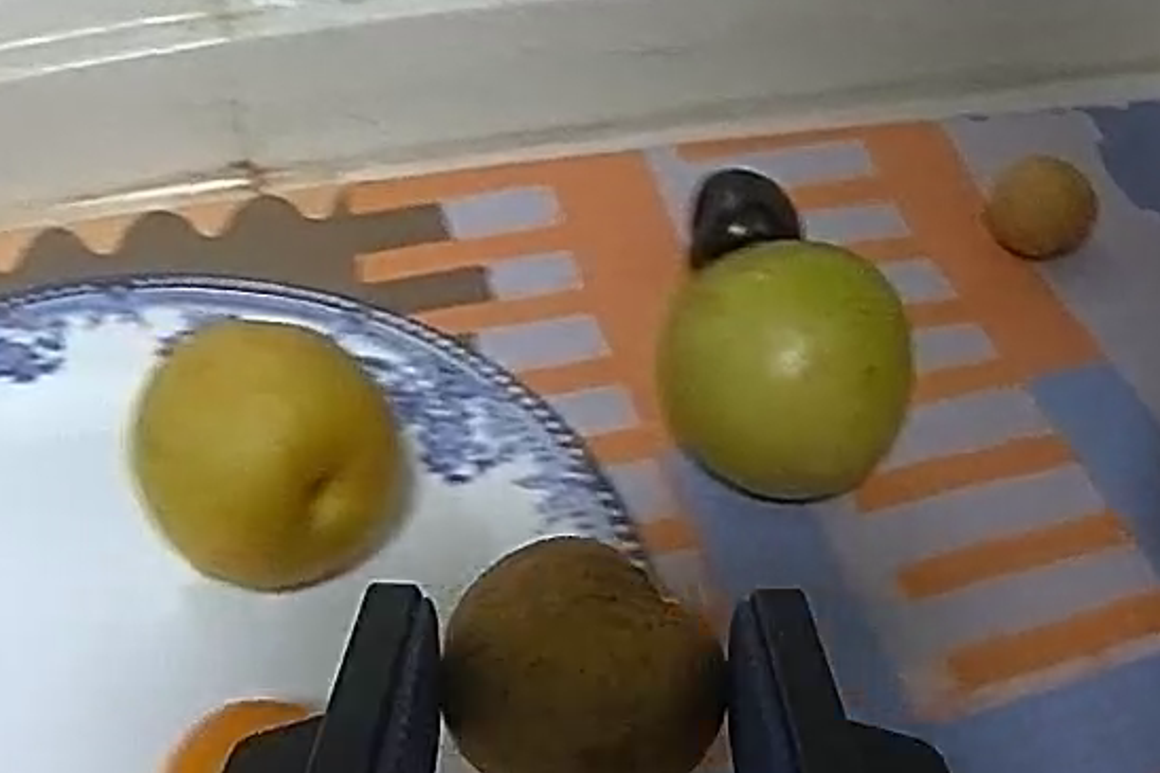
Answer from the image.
Query: Would the left-right distance between the pear and the brown fruit seen at column 585, row 668 start shrinking if the pear rolled toward the right of the picture?
a. yes
b. no
Result: a. yes
Query: If objects are stored in an array ordered by image column, with index 0 at the left, which gets index 0: the brown fruit seen at column 585, row 668 or the pear?
a. the brown fruit
b. the pear
Result: b. the pear
Query: Advising a photographer using on-camera flash on two matching objects: which risks being overexposed, the pear or the brown fruit seen at column 585, row 668?
a. the pear
b. the brown fruit
Result: b. the brown fruit
Query: If someone said the brown fruit seen at column 585, row 668 is nearer the camera than the pear, would they be right or wrong?
a. right
b. wrong
Result: a. right
